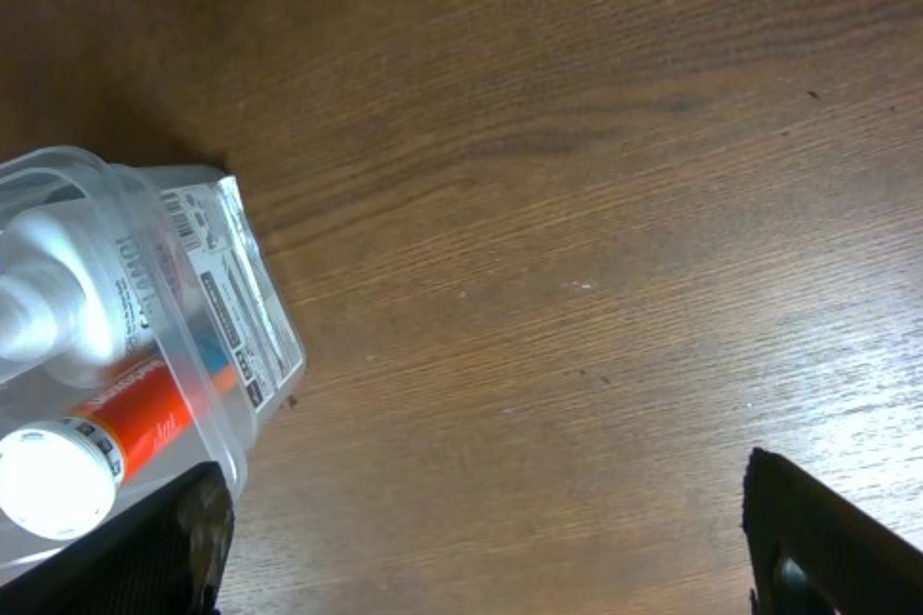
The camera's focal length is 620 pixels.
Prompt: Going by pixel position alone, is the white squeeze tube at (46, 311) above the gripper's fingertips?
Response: Yes.

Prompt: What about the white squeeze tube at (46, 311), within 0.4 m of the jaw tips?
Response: Yes.

